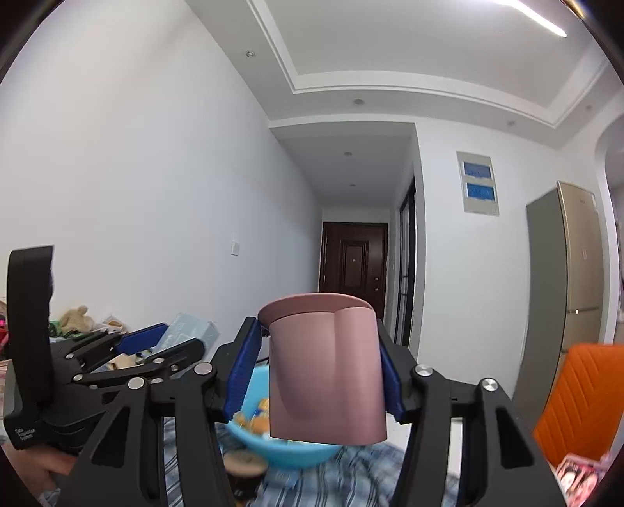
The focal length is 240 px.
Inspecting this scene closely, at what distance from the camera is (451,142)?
54.72 inches

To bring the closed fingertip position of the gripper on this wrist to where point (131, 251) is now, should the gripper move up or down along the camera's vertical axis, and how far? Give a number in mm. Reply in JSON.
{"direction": "up", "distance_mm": 72}

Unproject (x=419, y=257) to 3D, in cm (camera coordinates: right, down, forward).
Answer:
(75.8, -2.5, 153.3)

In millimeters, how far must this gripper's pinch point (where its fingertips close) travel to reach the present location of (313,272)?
3504

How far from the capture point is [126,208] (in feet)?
2.104

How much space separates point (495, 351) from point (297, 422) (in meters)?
1.824

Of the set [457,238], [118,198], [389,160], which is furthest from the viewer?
[389,160]

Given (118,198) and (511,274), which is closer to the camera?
(118,198)

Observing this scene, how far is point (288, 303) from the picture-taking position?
90 millimetres

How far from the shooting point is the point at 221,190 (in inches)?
48.55

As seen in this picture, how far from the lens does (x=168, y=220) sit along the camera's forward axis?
861 millimetres

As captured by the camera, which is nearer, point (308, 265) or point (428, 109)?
point (428, 109)

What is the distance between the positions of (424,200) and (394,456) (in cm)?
148.9

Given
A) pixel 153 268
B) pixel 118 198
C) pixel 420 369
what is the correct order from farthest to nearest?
1. pixel 153 268
2. pixel 118 198
3. pixel 420 369

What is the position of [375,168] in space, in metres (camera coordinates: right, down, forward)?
(0.727, -1.033, 2.455)

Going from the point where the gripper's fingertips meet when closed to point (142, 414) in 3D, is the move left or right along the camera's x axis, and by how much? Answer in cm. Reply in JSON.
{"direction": "left", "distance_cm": 4.9}

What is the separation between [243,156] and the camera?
1.418 metres

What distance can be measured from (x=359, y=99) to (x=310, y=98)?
14.17 inches

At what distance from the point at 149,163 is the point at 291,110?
132.1 cm

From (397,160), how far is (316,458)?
251.0 cm

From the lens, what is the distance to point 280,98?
1.477m

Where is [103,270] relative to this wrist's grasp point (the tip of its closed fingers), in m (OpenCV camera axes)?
(-0.666, -0.007, 0.431)

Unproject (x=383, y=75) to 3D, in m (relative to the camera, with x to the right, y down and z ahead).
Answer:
(0.520, -1.318, 1.262)

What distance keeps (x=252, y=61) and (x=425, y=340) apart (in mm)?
2107

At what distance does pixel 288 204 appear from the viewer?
92.36 inches

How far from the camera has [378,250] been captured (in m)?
3.789
